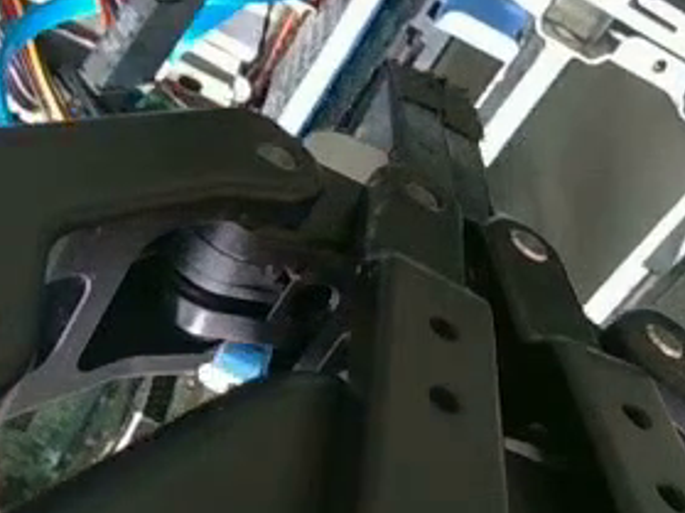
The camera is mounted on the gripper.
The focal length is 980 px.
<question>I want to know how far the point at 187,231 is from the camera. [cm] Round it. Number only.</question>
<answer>11</answer>
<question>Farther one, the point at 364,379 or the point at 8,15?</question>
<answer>point at 8,15</answer>
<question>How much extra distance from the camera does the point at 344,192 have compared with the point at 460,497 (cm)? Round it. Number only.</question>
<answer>5</answer>
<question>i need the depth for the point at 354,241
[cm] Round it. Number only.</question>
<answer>12</answer>
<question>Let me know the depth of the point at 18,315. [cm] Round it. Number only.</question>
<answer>7</answer>
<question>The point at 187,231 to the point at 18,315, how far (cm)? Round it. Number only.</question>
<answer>3</answer>
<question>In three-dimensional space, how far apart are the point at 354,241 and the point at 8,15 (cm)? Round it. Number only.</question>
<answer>21</answer>
